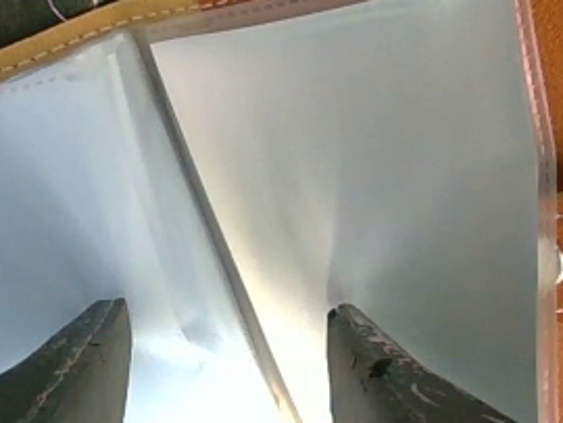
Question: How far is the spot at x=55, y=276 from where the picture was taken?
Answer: 14.3 cm

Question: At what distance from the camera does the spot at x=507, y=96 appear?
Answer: 11.2 cm

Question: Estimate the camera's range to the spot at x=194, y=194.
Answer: 14.9 cm

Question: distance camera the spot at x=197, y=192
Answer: 14.9 cm

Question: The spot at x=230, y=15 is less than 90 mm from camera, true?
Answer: no

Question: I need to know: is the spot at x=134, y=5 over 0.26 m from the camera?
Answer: no

